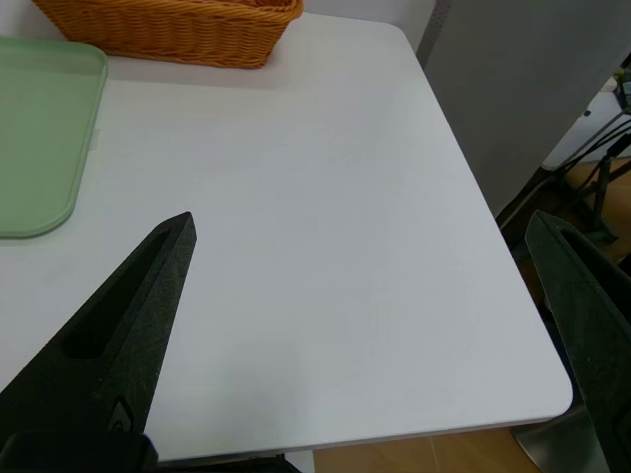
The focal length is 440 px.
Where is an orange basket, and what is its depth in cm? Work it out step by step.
Pixel: (170, 26)
Edges: (63, 34), (282, 34)
Span in the image = 282 - 63 = 219 px
Physical span: about 23.7 cm
Distance = focal length * physical span / span in the image = 440 * 23.7 / 219 = 47.6 cm
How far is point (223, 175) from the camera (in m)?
0.420
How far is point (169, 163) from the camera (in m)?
0.416
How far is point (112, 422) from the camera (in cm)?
7.2
